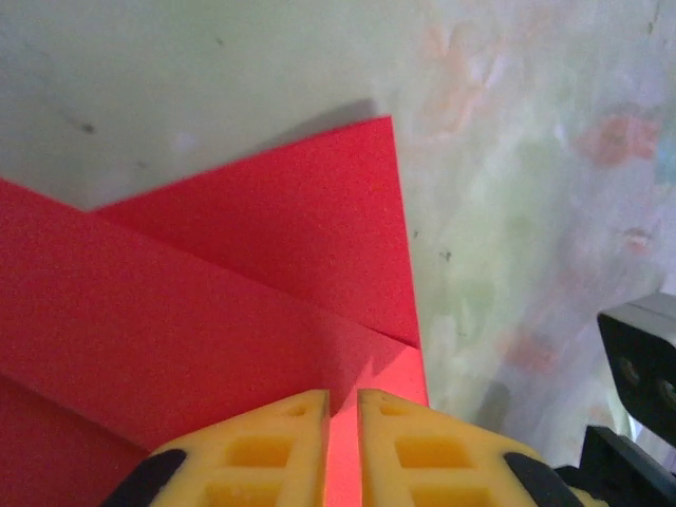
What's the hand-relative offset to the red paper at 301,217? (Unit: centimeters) left: 0.8 / up: 4.0 / forward: 0.4
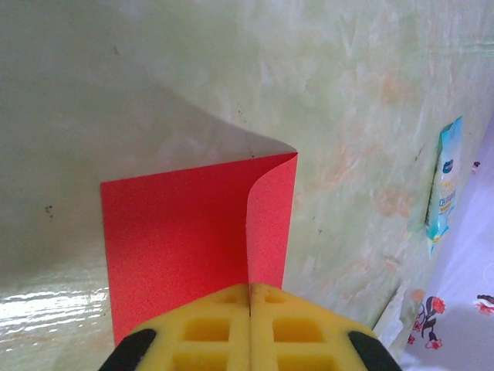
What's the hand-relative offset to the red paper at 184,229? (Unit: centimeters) left: 2.6 / up: 0.0 / forward: 2.5
